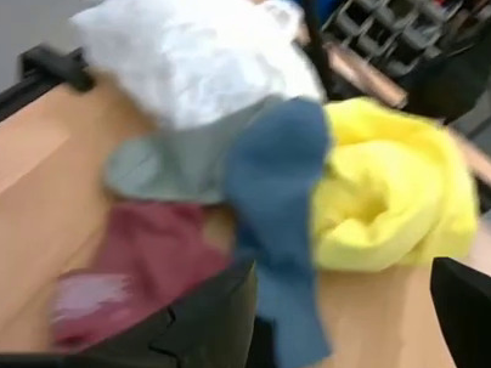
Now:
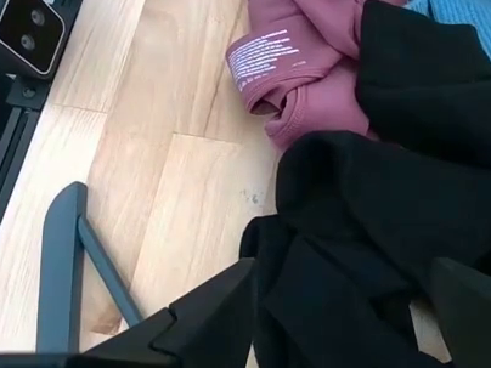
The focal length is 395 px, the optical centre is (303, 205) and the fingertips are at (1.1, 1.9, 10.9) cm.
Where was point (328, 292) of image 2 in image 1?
out of view
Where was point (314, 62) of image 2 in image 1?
[136, 315]
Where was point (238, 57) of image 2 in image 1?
[69, 287]
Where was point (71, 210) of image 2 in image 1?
out of view
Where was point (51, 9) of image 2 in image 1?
out of view
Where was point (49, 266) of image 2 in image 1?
out of view
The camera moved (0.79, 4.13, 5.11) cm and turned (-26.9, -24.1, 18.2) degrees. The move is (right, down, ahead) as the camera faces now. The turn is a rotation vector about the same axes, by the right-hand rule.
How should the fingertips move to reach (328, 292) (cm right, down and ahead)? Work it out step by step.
Match in image 1: out of view, so can't triangulate
Depth by eye ≈ 18.3 cm
Right of the camera = (x - centre x) · depth / focal length = (328 - 303) · 18.3 / 395 = 1.2 cm
Down from the camera = (y - centre y) · depth / focal length = (292 - 205) · 18.3 / 395 = 4.0 cm
Offset = (right, down, depth) - fingertips = (1.2, 4.0, 18.3) - (1.1, 1.9, 10.9) = (0.1, 2.1, 7.4) cm
Is that point where the fingertips would close? no
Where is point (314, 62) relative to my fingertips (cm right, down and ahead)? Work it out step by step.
Match in image 1: (136, 315)
Lens distortion: small
With the camera's turn undone = (136, 315) rotated by (26.9, 24.1, -18.2) degrees = (323, 142)
Parallax in y = 142 - 62 = 80 px
Pixels from centre = 142 - 205 = -63 px
Depth = (focal length · move down - pixels from centre · move ahead) / parallax = (395 · 4.13 - (-63) · 5.11) / 80 = (1631.35 - (-321.93)) / 80 = 1953.28 / 80 = 24.4 cm
Right of the camera = (x - centre x) · depth / focal length = (314 - 303) · 24.4 / 395 = 0.7 cm
Down from the camera = (y - centre y) · depth / focal length = (62 - 205) · 24.4 / 395 = -8.8 cm
Offset = (right, down, depth) - fingertips = (0.7, -8.8, 24.4) - (1.1, 1.9, 10.9) = (-0.4, -10.7, 13.5) cm
Is that point where the fingertips would close? no
